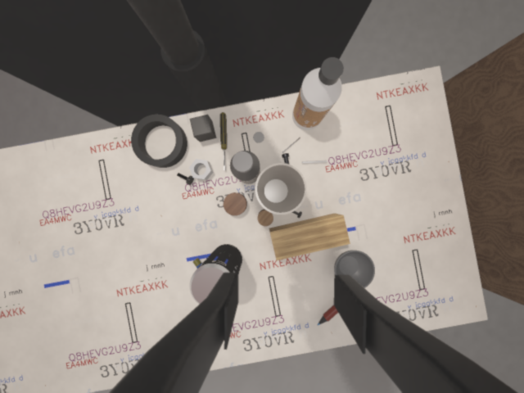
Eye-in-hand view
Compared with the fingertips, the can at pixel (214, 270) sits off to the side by 8.9 cm left.
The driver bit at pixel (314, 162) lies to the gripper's right.
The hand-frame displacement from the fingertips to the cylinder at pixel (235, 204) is 7.5 cm left, 3.8 cm up and 24.8 cm forward.
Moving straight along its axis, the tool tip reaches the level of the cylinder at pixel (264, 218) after 23.3 cm.
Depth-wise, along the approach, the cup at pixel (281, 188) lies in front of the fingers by 26.7 cm.
